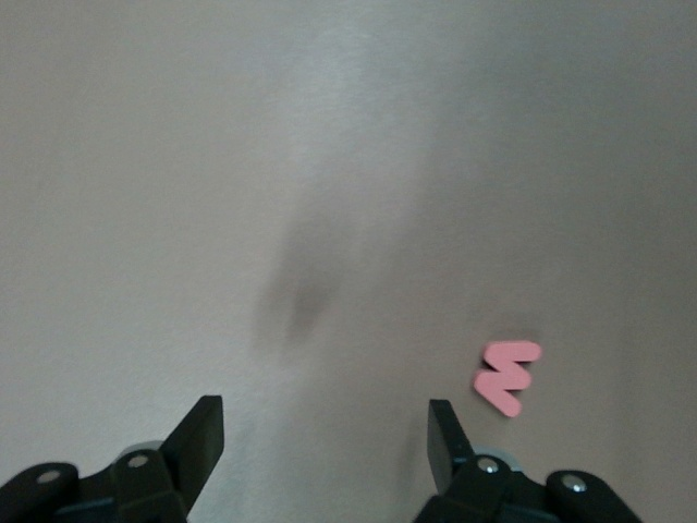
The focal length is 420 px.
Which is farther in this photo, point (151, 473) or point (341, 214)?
point (341, 214)

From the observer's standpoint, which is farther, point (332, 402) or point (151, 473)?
point (332, 402)

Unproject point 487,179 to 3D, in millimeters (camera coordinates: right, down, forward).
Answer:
(65, -41, 201)

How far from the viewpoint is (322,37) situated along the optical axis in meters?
0.201

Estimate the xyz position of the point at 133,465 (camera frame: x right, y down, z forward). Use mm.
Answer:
(-55, 51, 106)

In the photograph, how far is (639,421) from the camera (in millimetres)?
202

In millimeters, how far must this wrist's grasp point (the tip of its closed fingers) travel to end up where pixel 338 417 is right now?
41

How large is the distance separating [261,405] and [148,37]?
0.612ft

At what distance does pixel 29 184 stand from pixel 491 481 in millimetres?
236

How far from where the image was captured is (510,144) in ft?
0.658

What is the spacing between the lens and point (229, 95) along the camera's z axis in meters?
0.202

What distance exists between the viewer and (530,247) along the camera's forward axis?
0.660 feet

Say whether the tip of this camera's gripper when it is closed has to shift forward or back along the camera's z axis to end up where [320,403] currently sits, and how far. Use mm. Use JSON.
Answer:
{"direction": "forward", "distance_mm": 39}

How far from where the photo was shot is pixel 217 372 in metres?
0.204

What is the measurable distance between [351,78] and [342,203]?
0.196 ft

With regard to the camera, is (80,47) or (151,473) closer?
(151,473)

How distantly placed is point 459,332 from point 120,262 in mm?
168

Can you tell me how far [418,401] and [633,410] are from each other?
0.104m

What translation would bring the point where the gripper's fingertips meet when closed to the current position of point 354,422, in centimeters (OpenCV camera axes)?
(1.2, 1.3, 3.9)

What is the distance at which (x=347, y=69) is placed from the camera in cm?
20.1

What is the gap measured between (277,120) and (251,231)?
0.180 ft

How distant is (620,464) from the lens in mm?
202

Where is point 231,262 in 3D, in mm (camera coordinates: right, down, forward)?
(-58, -2, 203)

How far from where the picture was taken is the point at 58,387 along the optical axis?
0.206 metres

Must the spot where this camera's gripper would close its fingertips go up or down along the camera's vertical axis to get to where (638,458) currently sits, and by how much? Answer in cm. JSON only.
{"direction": "down", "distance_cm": 3.1}
